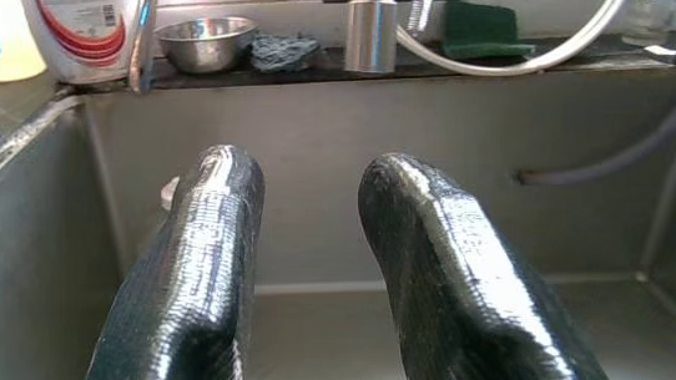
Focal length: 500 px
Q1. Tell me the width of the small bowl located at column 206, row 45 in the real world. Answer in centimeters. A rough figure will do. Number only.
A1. 7

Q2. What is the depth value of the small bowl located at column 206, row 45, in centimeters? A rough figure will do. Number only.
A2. 40

